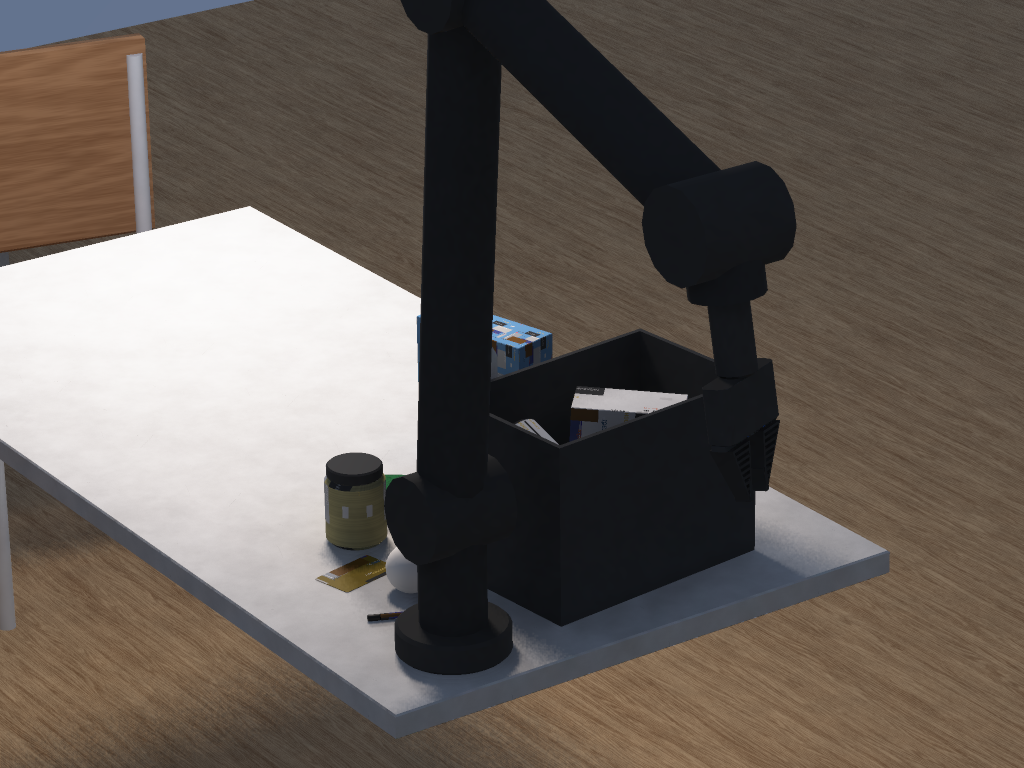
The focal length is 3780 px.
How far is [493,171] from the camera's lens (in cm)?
393.7

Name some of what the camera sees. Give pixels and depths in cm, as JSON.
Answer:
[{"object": "jar", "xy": [355, 501], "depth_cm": 441.4}]

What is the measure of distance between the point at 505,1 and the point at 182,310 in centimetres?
147.2

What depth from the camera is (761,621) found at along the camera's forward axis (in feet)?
20.277

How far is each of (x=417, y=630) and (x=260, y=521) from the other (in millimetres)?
415

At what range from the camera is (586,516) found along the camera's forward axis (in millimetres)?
4229

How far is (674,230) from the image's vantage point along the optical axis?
11.701 feet

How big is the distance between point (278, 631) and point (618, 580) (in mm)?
390

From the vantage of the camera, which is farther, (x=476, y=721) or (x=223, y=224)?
(x=476, y=721)

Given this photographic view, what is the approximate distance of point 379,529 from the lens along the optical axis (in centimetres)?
444.3

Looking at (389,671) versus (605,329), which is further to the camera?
(605,329)

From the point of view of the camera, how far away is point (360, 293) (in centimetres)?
519.8

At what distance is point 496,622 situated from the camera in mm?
4190

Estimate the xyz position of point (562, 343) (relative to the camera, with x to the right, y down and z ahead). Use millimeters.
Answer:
(97, -78, 7286)

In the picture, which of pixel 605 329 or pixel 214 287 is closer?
pixel 214 287

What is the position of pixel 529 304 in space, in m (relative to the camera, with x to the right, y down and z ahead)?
(0.035, -0.157, 7.474)

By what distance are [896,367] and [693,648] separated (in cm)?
123.2

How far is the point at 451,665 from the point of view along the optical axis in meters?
4.142
